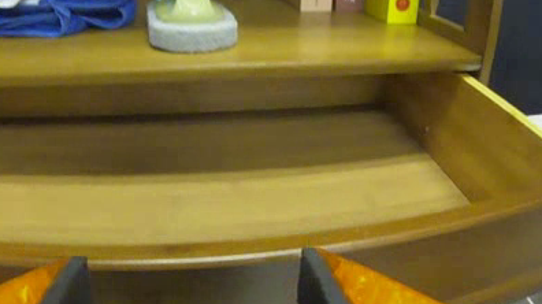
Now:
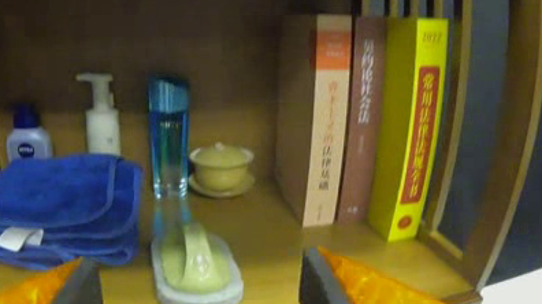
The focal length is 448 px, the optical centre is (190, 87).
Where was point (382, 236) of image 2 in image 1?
[381, 19]
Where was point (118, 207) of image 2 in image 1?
out of view
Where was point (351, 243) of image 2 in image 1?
[348, 22]
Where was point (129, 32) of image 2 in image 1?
out of view
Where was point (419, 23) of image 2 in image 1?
out of view
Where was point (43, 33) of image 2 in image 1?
out of view
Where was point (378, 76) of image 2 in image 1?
out of view
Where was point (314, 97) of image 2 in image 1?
out of view
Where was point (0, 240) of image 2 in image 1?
out of view
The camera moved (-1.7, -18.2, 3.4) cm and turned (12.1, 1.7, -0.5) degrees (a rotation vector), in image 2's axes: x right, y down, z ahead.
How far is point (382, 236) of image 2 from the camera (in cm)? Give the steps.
Same point in image 1: (381, 19)
Lens distortion: too large to triangulate
Depth ≈ 46.4 cm
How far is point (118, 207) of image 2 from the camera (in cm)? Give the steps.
Same point in image 1: out of view, so can't triangulate
Depth ≈ 45.6 cm
